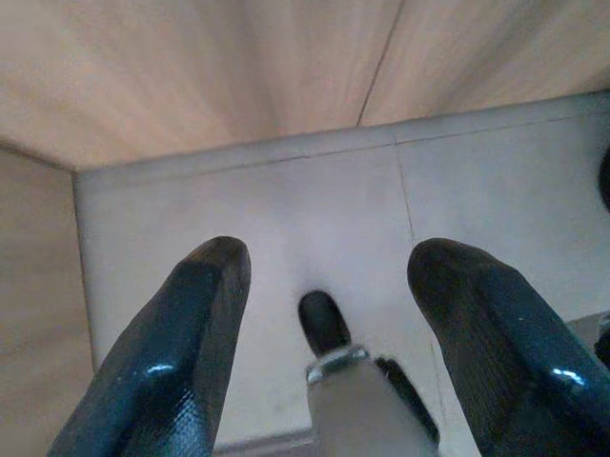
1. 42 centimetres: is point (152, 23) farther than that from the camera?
No
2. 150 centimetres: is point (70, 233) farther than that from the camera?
No
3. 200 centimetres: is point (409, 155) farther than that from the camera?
No
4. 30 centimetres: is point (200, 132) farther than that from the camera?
Yes
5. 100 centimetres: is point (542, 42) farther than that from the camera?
No
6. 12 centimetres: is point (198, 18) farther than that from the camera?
Yes
